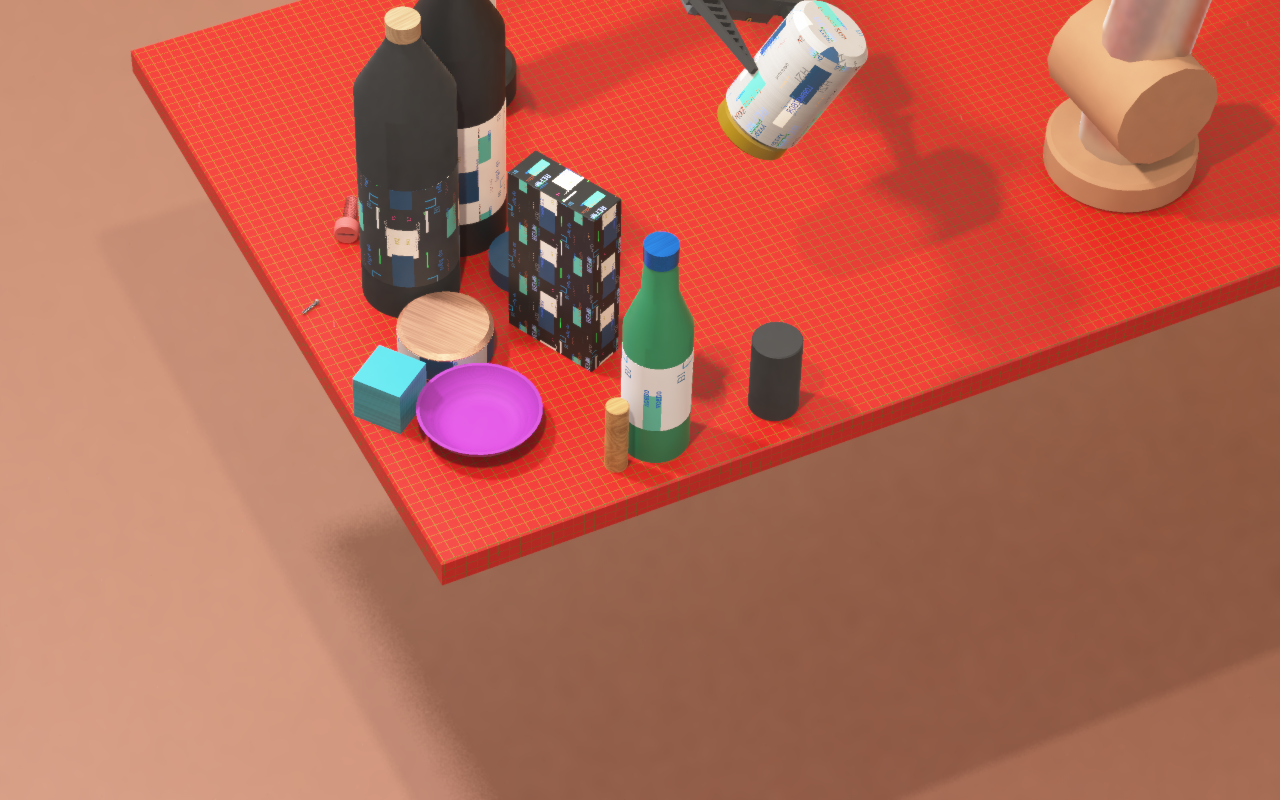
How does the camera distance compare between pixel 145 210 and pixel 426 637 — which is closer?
pixel 426 637

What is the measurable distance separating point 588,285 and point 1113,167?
0.537 m

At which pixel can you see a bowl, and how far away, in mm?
(479, 409), 3164 mm

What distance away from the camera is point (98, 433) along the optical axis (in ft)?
13.920

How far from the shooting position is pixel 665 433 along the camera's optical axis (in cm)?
310.6

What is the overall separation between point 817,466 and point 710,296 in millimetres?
985

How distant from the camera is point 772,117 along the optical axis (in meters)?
2.974

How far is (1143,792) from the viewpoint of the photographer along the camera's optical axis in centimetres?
391.6

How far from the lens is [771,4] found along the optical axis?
119.83 inches

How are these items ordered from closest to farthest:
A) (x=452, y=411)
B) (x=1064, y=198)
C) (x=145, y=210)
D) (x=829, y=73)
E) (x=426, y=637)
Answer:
(x=829, y=73) < (x=452, y=411) < (x=1064, y=198) < (x=426, y=637) < (x=145, y=210)

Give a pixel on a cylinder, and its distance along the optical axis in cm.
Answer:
(616, 434), 308.7 cm

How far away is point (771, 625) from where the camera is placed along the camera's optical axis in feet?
13.337

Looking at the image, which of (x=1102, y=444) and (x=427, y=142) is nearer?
(x=427, y=142)

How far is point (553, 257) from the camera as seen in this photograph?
10.299ft

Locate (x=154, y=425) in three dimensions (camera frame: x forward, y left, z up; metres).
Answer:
(4.253, 0.563, -0.030)

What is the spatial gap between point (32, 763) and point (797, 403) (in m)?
1.146

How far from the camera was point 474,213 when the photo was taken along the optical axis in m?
3.264

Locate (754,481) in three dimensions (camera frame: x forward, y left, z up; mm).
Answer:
(4213, -132, -94)

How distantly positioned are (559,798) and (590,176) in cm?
81.5
